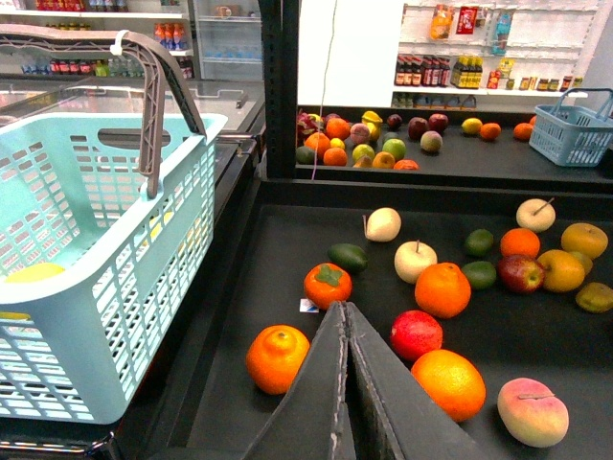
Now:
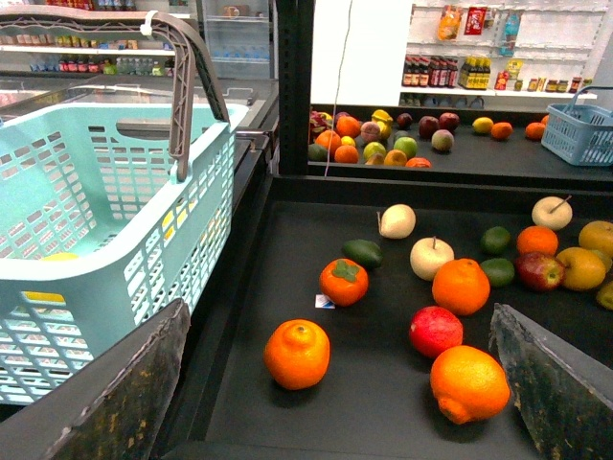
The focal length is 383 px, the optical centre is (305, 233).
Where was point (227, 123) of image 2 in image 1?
[203, 136]
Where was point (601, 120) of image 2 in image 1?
[587, 121]
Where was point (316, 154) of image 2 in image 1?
[305, 157]
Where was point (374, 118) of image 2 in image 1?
[364, 119]
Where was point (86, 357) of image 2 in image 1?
[58, 372]
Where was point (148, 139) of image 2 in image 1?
[130, 148]
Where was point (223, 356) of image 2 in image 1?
[206, 362]
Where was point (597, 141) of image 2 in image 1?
[583, 142]
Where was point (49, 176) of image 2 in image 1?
[30, 187]
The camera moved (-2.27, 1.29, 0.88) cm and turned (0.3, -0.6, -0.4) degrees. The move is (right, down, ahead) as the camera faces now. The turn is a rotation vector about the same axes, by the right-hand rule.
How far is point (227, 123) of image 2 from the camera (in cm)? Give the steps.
Same point in image 1: (203, 136)
Lens distortion: small
Corrected for the turn = (203, 136) rotated by (-0.3, 0.6, 0.4) degrees = (208, 138)
Shift in x = 208 - 227 = -19 px
Pixels from centre = 208 - 305 = -97 px
Depth = (focal length * move right - pixels from centre * move ahead) / shift = (383 * (-2.27) - (-97) * 0.88) / (-19) = (-869.41 - (-85.36)) / (-19) = -784.05 / (-19) = 41.3 cm
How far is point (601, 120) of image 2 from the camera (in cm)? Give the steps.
Same point in image 1: (587, 121)
Lens distortion: small
Corrected for the turn = (587, 121) rotated by (-0.3, 0.6, 0.4) degrees = (594, 124)
Shift in x = 594 - 601 = -7 px, too small to triangulate
Depth ≈ 142.6 cm
